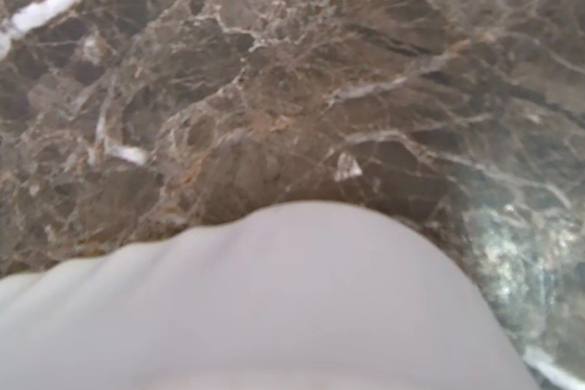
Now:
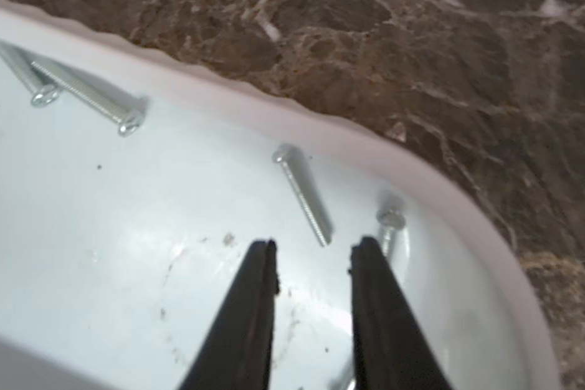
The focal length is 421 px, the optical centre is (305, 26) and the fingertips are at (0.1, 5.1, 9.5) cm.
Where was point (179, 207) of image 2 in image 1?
out of view
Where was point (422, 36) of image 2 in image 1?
[303, 35]
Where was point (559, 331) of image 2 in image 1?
out of view
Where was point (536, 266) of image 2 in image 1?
out of view
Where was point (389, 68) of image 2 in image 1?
[289, 100]
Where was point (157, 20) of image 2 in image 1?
[2, 233]
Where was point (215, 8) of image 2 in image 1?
[55, 173]
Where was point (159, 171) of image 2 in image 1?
out of view
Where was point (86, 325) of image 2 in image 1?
out of view
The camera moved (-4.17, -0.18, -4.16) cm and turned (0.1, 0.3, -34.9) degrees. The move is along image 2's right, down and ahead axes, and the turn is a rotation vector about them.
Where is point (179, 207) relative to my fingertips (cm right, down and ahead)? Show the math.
Same point in image 1: out of view, so can't triangulate
Depth: about 14.6 cm
Right of the camera: about -4.4 cm
Down from the camera: about 5.8 cm
Offset = (right, down, depth) - fingertips = (-4.4, 5.8, 14.6) - (0.1, 5.1, 9.5) = (-4.5, 0.7, 5.1) cm
If I closed now, would that point be between the fingertips? no
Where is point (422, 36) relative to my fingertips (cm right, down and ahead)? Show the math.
Same point in image 1: (303, 35)
Lens distortion: small
With the camera's turn undone = (303, 35) rotated by (-0.1, -0.3, 34.9) degrees = (296, 32)
Parallax in x = 296 - 422 = -126 px
Pixels from centre = 296 - 305 = -9 px
Depth = (focal length * move right - pixels from centre * move ahead) / parallax = (421 * (-4.17) - (-9) * (-4.16)) / (-126) = (-1755.57 - 37.44) / (-126) = -1793.01 / (-126) = 14.2 cm
Right of the camera = (x - centre x) * depth / focal length = (422 - 305) * 14.2 / 421 = 3.9 cm
Down from the camera = (y - centre y) * depth / focal length = (36 - 26) * 14.2 / 421 = 0.3 cm
Offset = (right, down, depth) - fingertips = (3.9, 0.3, 14.2) - (0.1, 5.1, 9.5) = (3.8, -4.8, 4.7) cm
If I closed now, would that point be between the fingertips? no
